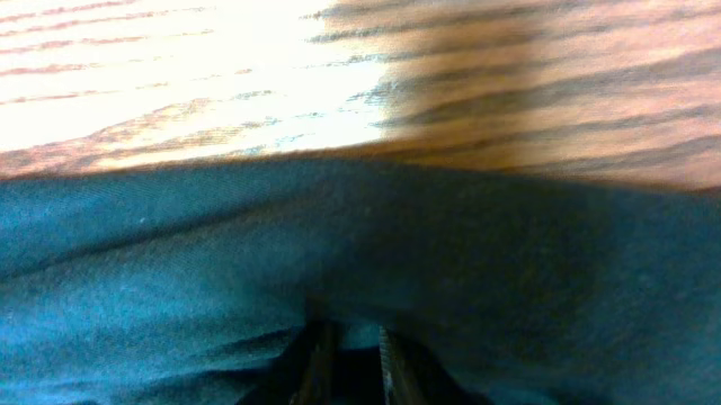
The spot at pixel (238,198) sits 9 cm from the camera.
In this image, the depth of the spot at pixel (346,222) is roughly 8 cm.
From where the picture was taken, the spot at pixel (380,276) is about 9 cm away.
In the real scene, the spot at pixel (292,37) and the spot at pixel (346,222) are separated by 4 cm, point to point.
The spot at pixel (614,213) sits 8 cm from the camera.
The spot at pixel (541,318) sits 8 cm from the camera.
